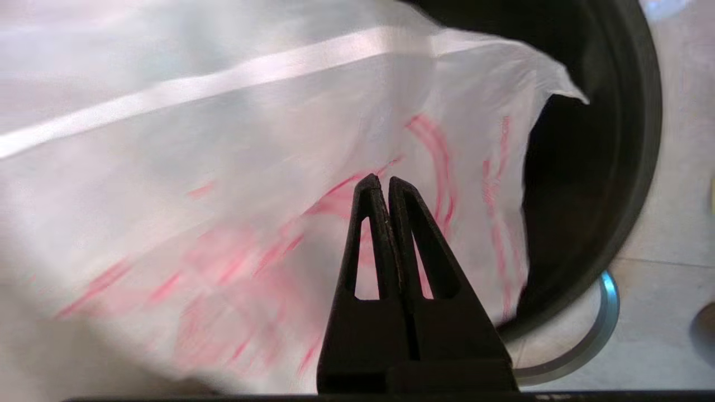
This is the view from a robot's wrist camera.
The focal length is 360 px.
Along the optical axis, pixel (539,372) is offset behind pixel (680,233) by 8.9 centimetres.
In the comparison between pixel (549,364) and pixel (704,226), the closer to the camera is pixel (704,226).
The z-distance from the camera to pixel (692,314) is 48.3 centimetres.
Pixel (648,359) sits 51.7 centimetres from the camera.
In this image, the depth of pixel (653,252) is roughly 45.6 centimetres.
